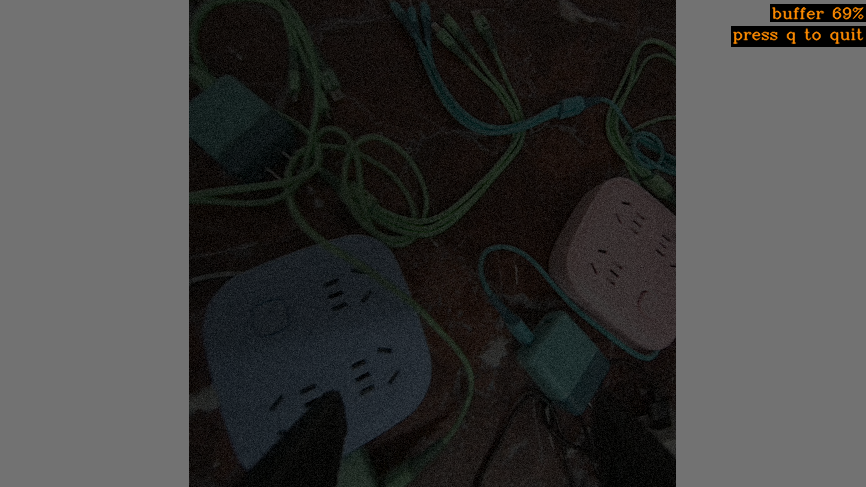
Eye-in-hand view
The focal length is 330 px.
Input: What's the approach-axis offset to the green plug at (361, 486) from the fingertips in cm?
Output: 3.4 centimetres
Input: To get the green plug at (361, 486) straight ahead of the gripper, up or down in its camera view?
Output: Down
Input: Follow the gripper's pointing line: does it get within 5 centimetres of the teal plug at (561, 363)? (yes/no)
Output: No
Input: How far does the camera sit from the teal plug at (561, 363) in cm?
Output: 20.7 centimetres
